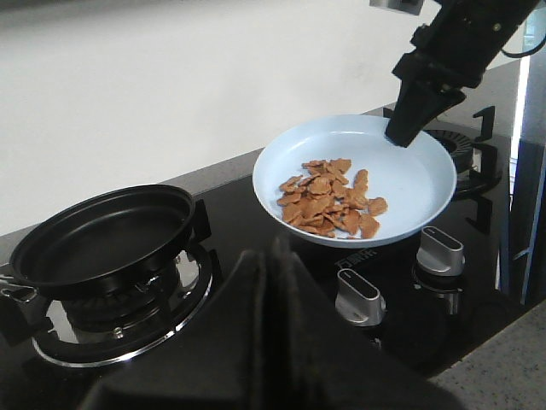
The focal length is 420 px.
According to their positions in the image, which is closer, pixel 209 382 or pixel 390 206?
pixel 209 382

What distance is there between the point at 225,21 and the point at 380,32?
322mm

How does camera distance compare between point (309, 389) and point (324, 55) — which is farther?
point (324, 55)

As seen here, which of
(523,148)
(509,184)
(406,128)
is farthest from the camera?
(523,148)

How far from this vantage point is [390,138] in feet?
1.435

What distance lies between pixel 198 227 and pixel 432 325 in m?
0.262

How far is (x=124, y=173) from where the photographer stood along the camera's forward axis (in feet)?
2.176

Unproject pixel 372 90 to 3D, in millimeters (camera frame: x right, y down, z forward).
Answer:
(200, -193, 851)

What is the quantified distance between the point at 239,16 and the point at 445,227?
0.444 metres

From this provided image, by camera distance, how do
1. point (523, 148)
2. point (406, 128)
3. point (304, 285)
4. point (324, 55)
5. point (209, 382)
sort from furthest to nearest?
point (324, 55) → point (523, 148) → point (406, 128) → point (304, 285) → point (209, 382)

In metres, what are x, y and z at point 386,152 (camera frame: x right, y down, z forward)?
(0.116, -0.034, 0.428)

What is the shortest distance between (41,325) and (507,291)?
41.3 cm

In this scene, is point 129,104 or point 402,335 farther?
point 129,104

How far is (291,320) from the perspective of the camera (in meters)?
0.082

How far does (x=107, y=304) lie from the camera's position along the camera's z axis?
1.217 ft

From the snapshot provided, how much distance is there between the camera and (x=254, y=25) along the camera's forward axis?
2.227 ft

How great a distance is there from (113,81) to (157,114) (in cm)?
8.0

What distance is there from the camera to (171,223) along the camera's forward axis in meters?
0.429

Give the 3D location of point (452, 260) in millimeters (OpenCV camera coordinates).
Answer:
(156, 65, 368)

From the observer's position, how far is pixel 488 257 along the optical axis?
402 mm

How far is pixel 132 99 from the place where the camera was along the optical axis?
2.060 ft

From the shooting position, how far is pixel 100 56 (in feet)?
1.923

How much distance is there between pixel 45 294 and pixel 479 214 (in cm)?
43.1
